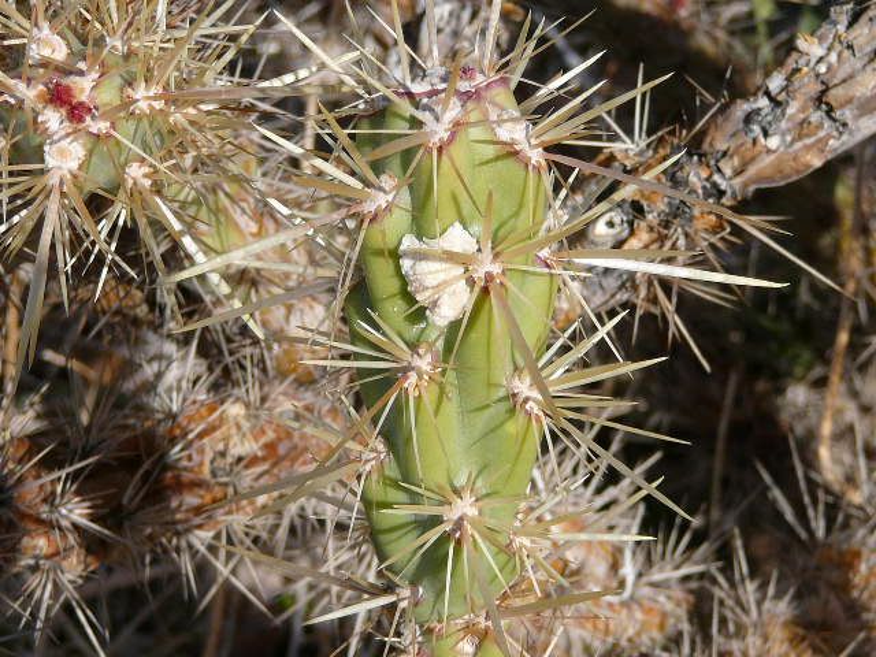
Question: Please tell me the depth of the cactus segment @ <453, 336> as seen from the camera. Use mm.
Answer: 242 mm

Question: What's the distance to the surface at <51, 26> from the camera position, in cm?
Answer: 25.6 cm

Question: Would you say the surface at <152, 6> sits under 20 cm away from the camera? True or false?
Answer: false

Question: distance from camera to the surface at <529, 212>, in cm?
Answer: 23.7 cm

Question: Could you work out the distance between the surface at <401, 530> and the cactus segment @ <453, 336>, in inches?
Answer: 1.4 in

